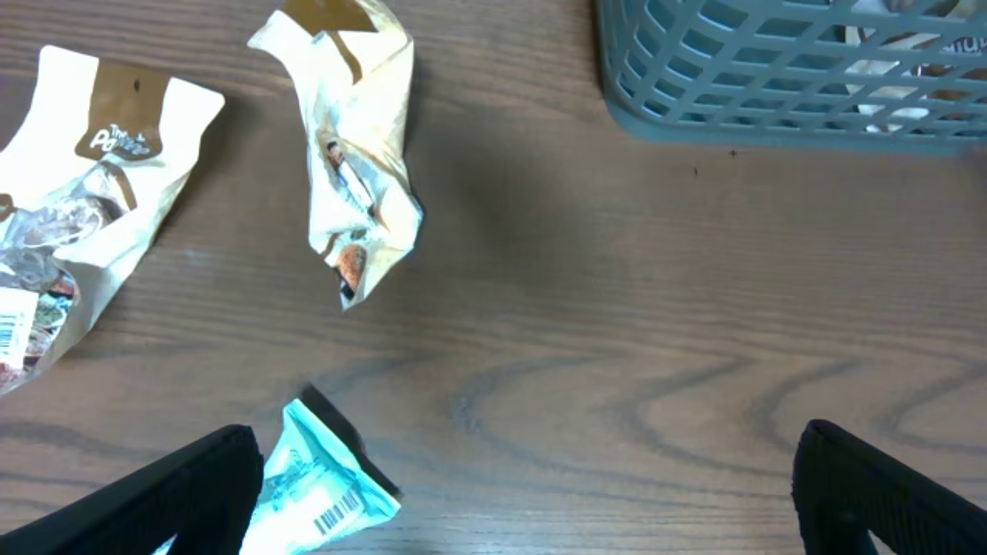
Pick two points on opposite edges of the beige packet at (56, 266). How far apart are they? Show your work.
Real size ≈ 20.7 cm
Edges: (6, 392), (136, 66)
Size in pixels = √((136 - 6)² + (392 - 66)²) = 351 px
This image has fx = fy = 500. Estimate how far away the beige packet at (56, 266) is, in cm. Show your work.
Distance = focal length · real size / size in pixels = 500 · 20.7 / 351 = 29.5 cm
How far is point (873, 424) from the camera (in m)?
0.34
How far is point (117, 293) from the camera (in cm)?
31.0
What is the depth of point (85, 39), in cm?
35.4
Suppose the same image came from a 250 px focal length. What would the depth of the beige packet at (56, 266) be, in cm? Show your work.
Distance = focal length · real size / size in pixels = 250 · 20.7 / 351 = 14.7 cm
